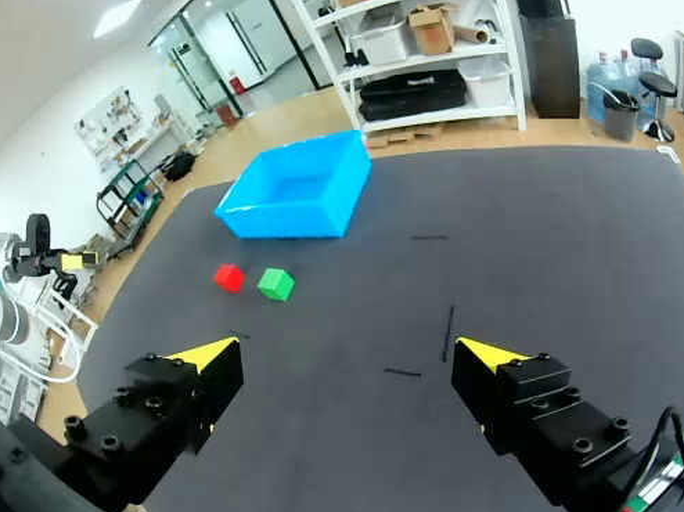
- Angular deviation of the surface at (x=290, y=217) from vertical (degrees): 2
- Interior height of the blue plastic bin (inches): 2.9
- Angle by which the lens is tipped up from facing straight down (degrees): 46
